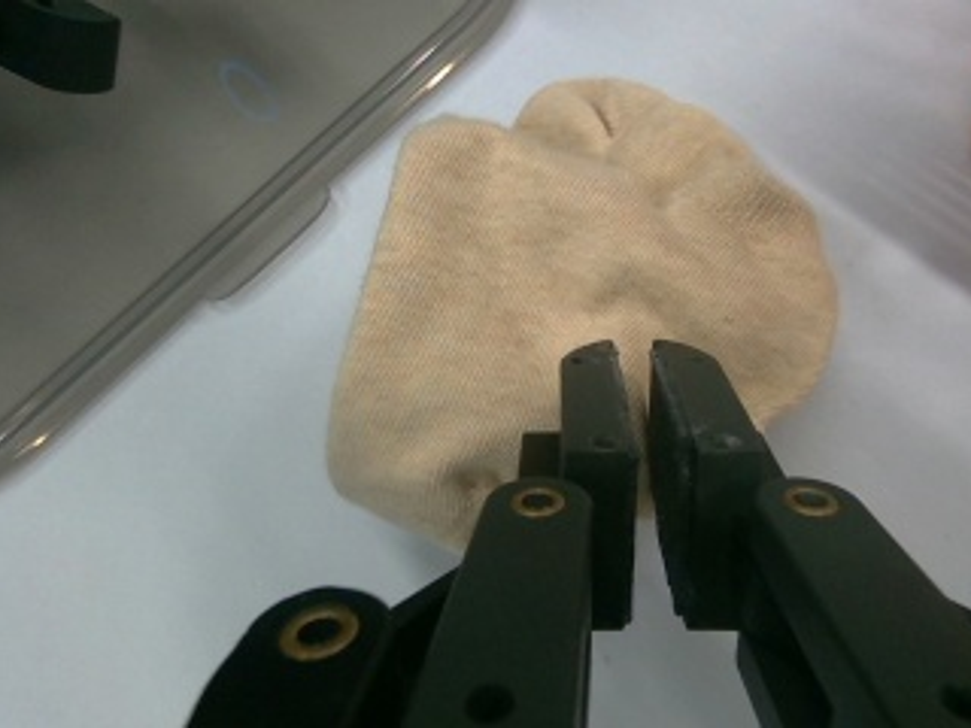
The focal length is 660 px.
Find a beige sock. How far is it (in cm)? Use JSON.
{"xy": [578, 304], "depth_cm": 12.0}
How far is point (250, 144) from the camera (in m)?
0.190
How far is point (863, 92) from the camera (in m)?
0.160
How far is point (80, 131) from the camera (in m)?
0.204
